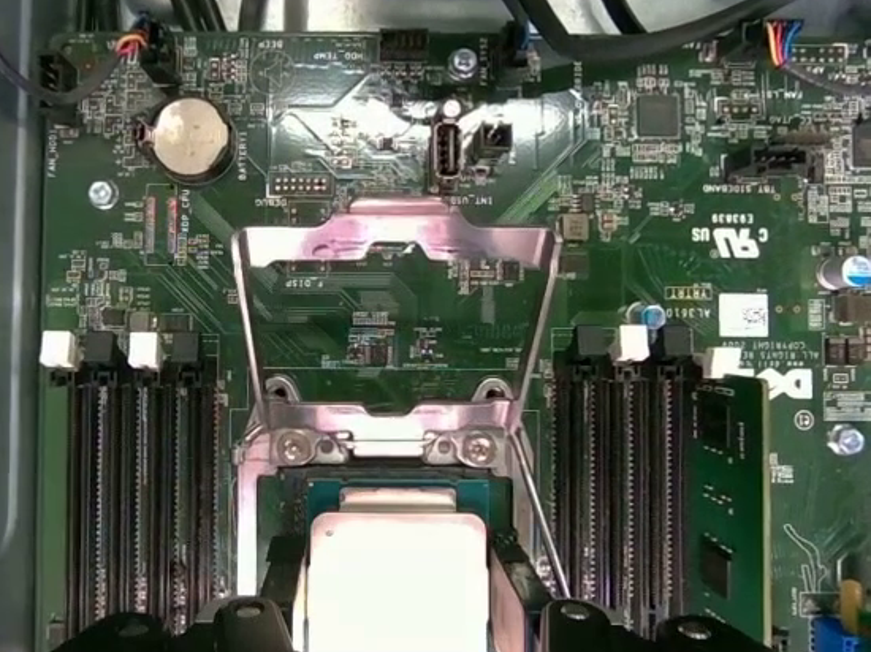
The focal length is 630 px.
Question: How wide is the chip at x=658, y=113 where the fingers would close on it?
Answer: 1.2 centimetres

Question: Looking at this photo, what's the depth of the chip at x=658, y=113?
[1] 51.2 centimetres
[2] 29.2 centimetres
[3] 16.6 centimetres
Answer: 3

